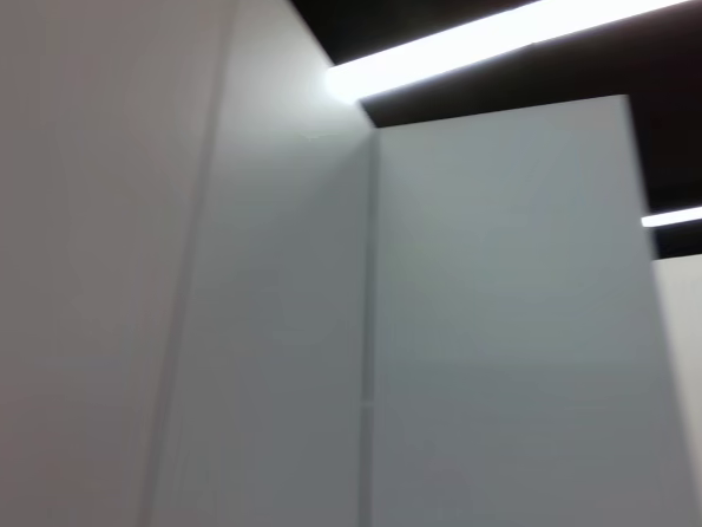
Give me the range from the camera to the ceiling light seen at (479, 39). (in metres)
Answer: 1.261 m.
